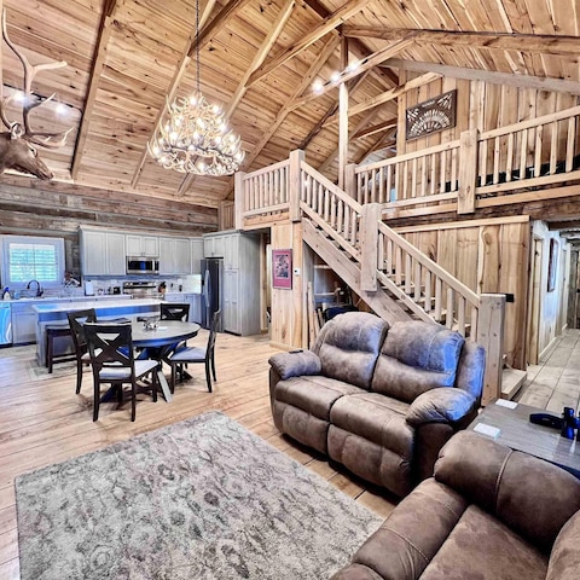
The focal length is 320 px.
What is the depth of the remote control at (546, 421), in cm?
193.4
